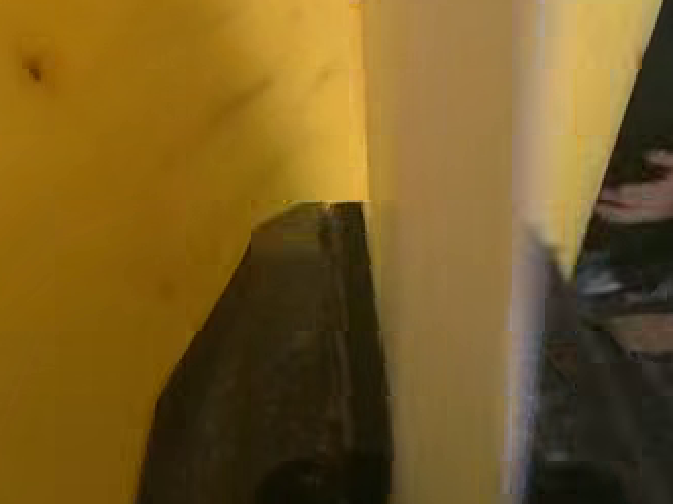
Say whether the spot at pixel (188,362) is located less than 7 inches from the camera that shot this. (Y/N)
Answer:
Y
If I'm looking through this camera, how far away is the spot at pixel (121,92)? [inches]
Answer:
The spot at pixel (121,92) sits about 3.8 inches away.
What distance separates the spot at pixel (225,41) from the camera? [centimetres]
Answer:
11.1 centimetres or so.
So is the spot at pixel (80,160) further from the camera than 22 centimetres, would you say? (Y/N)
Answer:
N
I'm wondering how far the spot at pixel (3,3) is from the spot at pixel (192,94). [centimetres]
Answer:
Best guess: 2.8 centimetres.
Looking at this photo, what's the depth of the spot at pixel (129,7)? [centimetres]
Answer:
It's 9.9 centimetres away.
